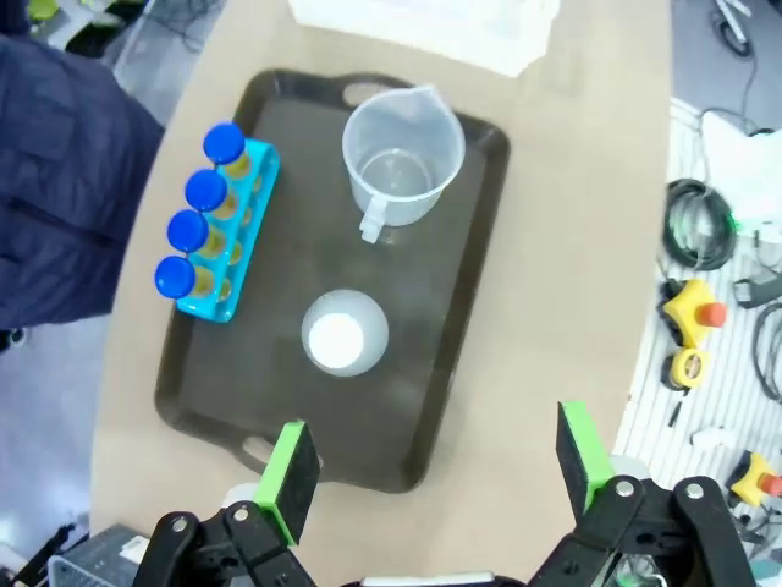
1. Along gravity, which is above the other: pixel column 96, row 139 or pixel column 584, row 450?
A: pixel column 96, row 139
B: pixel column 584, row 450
B
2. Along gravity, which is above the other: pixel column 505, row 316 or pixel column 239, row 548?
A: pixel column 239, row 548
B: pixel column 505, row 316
A
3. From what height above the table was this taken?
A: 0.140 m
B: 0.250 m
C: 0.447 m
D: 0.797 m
C
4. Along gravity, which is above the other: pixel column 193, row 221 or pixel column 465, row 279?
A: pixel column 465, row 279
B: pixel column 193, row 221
B
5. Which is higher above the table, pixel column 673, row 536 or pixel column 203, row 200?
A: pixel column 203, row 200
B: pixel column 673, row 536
B
